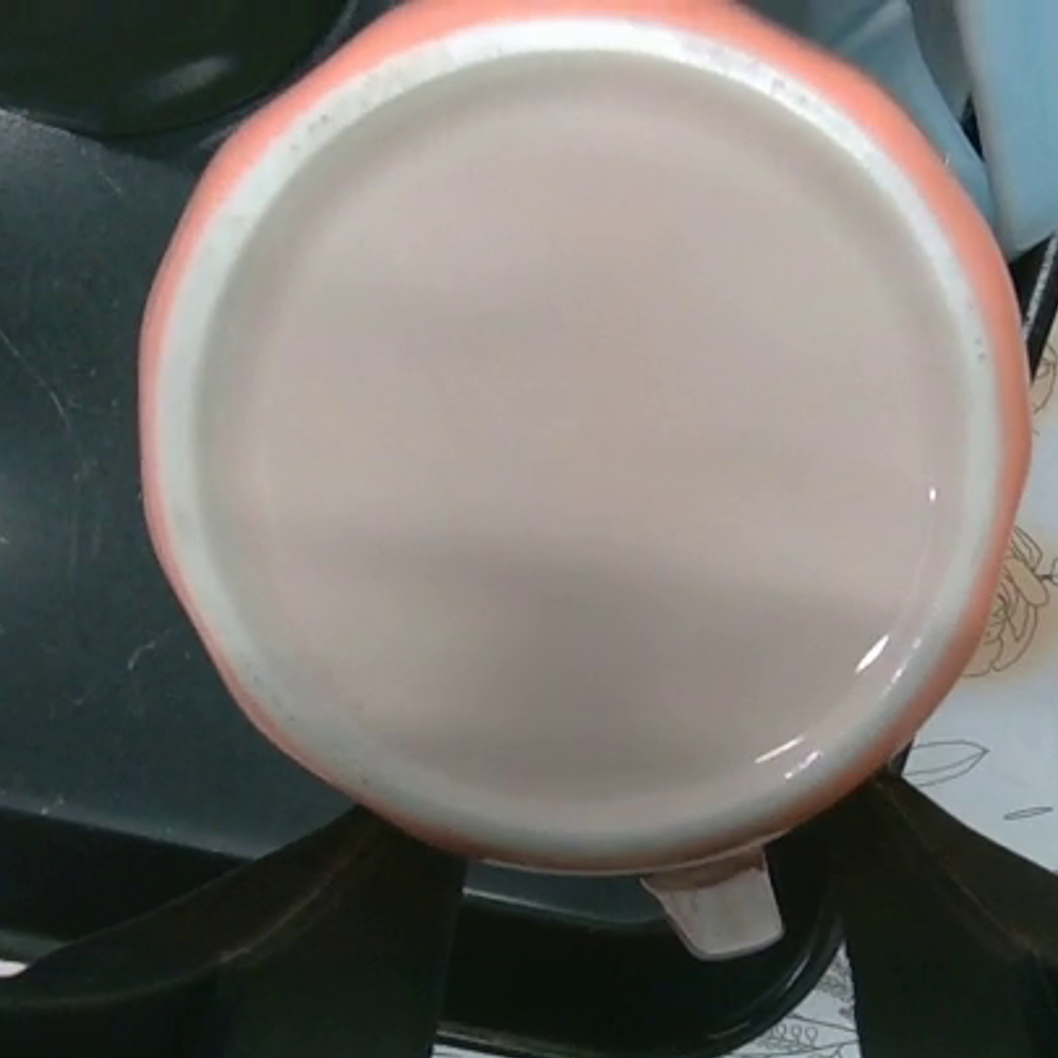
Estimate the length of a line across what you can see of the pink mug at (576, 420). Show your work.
Real size ≈ 7.5 cm
Edge pixels: (188, 211), (977, 636)
Size in pixels = √((977 - 188)² + (636 - 211)²) = 896 px
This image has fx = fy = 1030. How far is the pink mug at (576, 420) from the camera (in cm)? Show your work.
Depth = focal length · real size / size in pixels = 1030 · 7.5 / 896 = 8.6 cm
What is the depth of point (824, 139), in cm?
7.9
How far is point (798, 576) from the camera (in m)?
0.088
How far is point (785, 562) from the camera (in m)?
0.088
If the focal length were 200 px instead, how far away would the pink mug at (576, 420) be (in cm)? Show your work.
Depth = focal length · real size / size in pixels = 200 · 7.5 / 896 = 1.7 cm
